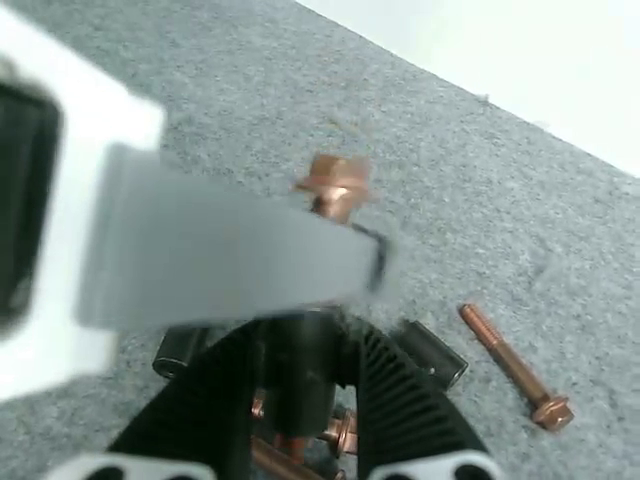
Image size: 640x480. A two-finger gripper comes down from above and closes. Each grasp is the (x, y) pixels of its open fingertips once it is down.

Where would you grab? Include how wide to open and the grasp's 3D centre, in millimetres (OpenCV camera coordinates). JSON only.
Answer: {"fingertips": [[481, 371], [532, 357]], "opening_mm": 33, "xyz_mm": [90, 64, 233]}

